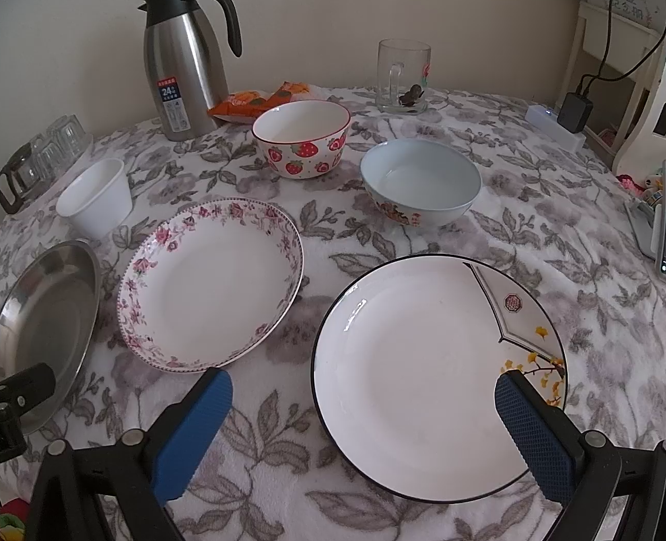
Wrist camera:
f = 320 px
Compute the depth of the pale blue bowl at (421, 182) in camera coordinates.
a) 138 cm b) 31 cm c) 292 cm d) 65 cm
b
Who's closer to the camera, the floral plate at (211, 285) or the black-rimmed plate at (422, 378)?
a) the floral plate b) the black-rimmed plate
b
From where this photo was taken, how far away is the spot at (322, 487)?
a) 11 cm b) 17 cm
b
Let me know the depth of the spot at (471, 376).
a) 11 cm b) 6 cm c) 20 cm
c
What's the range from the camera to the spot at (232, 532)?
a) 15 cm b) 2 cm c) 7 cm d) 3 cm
a
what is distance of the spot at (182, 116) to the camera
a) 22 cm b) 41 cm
b
